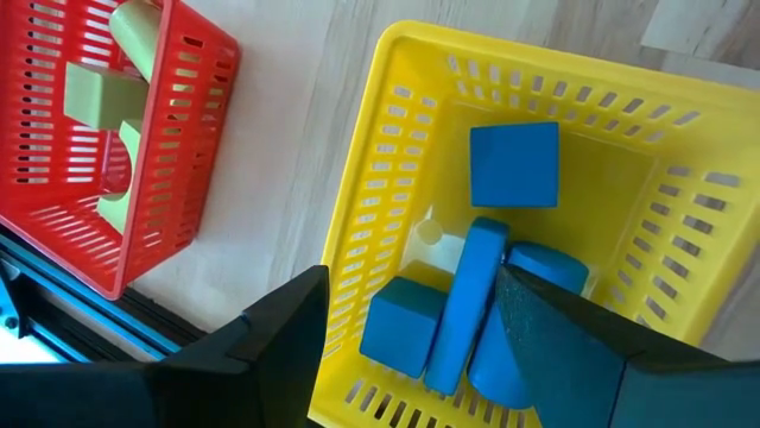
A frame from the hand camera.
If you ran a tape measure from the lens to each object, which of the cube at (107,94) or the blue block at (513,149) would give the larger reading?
the cube

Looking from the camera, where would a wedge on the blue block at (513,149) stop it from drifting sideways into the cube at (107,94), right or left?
left

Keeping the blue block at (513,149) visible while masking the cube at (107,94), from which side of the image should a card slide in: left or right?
left

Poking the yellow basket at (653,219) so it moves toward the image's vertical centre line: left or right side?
right

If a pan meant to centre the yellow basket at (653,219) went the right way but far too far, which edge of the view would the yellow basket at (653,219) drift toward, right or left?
left

